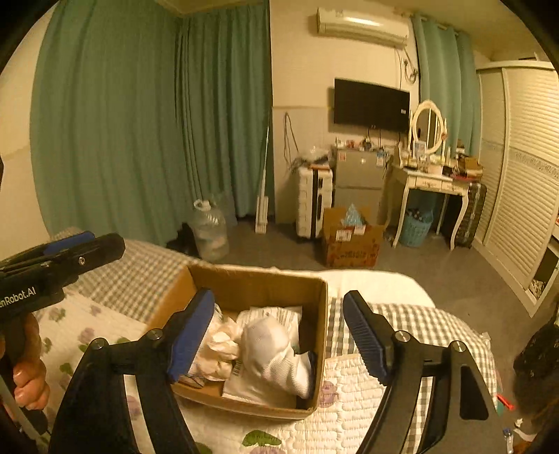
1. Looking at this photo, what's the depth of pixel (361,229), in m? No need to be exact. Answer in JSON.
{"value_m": 1.4}
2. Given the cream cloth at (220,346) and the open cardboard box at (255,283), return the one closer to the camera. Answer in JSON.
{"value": "cream cloth"}
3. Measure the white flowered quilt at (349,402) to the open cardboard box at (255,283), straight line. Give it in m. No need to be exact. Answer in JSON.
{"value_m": 0.2}
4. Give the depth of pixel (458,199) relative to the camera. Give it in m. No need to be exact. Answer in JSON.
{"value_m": 1.5}
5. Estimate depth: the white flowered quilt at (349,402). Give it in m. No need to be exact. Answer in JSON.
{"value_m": 0.2}
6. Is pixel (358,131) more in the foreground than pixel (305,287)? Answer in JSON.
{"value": false}
